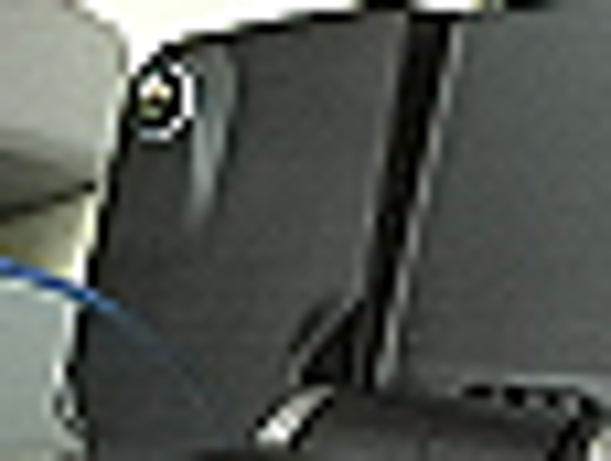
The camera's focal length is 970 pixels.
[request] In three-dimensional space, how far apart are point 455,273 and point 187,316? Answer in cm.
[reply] Estimated: 18.1 cm.
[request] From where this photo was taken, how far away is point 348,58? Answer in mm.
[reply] About 600 mm from the camera.
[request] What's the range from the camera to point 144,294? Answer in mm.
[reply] The camera is 653 mm from point 144,294.
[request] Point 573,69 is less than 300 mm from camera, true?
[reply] no
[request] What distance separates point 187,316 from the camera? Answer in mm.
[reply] Maybe 626 mm.
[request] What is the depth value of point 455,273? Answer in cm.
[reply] It's 54.5 cm away.
